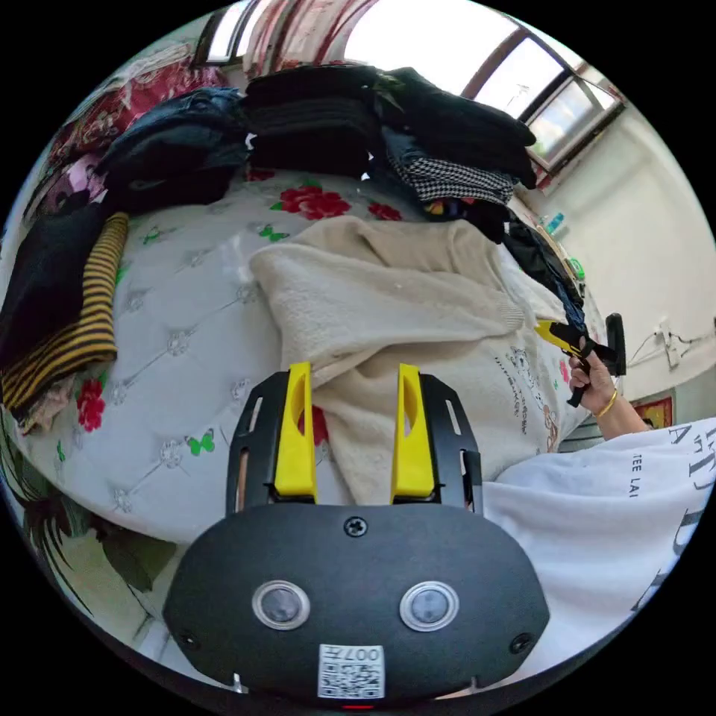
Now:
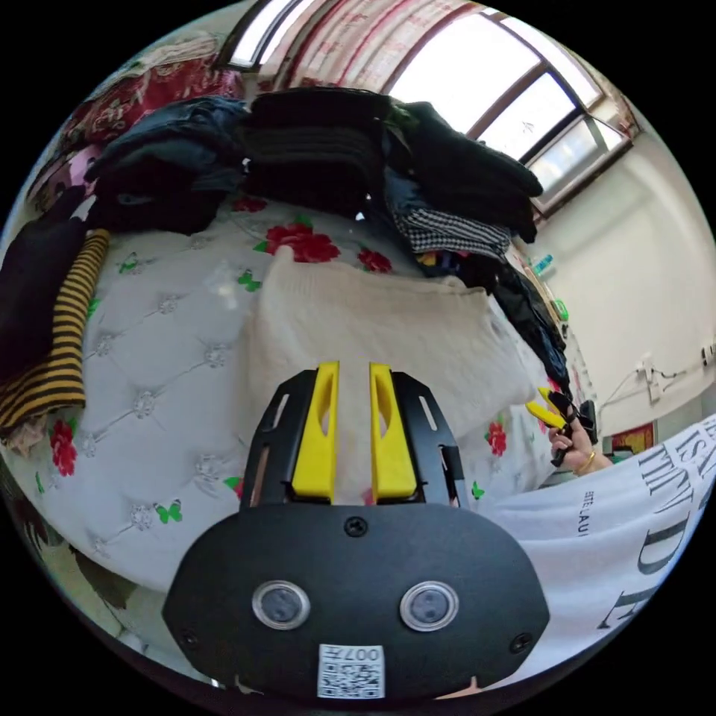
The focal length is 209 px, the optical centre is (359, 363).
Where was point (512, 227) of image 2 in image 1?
[512, 173]
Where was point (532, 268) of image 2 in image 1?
[544, 226]
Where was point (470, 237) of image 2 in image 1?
[472, 183]
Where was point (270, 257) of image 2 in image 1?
[287, 214]
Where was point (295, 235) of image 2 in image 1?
[307, 195]
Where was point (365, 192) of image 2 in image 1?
[366, 153]
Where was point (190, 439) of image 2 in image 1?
[224, 368]
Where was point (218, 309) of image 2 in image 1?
[245, 258]
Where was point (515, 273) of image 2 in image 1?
[526, 227]
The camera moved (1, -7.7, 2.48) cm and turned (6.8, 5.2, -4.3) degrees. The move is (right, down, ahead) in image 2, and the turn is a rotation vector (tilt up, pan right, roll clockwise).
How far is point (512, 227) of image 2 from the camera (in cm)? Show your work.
In image 1: (512, 173)
Lens distortion: too large to triangulate
Estimated depth ≈ 38.1 cm
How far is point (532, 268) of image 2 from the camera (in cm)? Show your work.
In image 1: (544, 226)
Lens distortion: too large to triangulate
Estimated depth ≈ 149.9 cm
